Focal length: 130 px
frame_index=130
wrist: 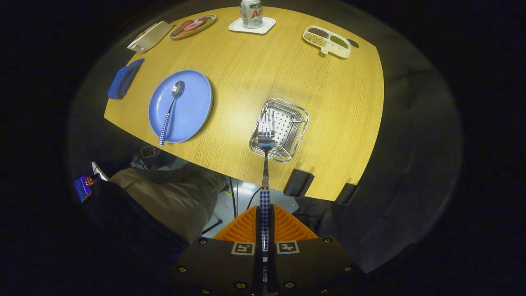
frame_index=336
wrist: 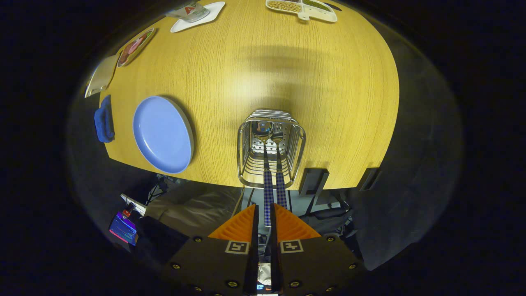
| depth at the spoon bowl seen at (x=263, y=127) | 224 mm. |
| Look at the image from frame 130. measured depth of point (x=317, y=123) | 307 mm. |
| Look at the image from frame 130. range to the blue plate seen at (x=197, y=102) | 277 mm. |
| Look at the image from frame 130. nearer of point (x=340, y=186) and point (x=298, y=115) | Point (x=298, y=115). |
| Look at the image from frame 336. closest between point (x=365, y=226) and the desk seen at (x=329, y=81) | The desk seen at (x=329, y=81). |
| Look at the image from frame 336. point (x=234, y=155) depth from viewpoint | 285 mm. |
